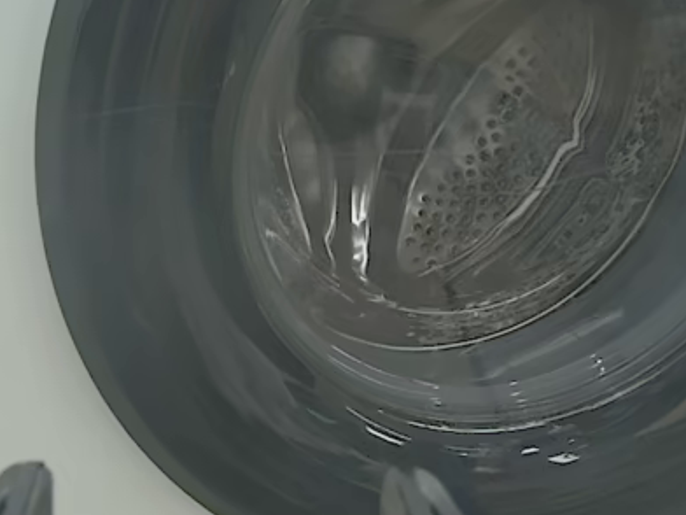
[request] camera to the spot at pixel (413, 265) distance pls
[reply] About 55.5 cm.
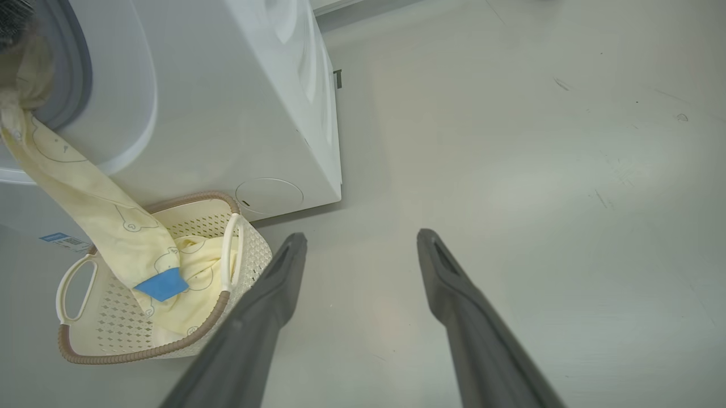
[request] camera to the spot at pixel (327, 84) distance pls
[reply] About 60.7 cm.
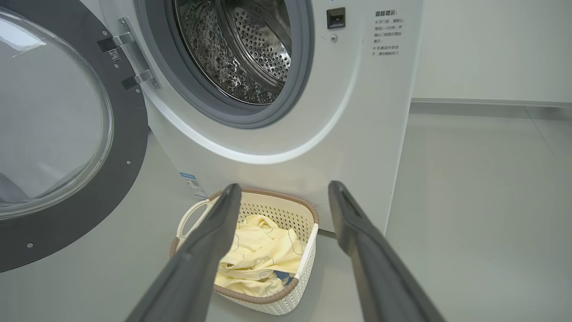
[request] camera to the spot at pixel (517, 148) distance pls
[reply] About 67.5 cm.
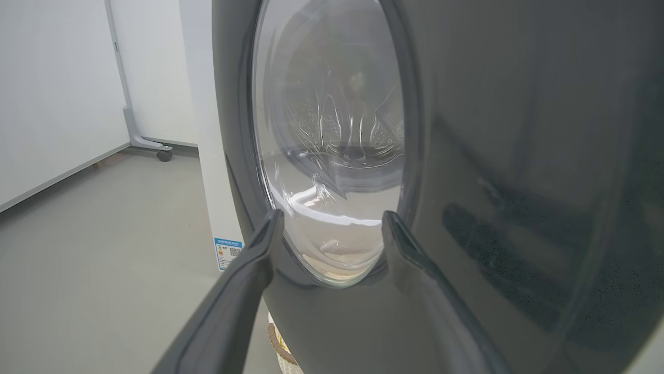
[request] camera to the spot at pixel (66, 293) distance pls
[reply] About 56.4 cm.
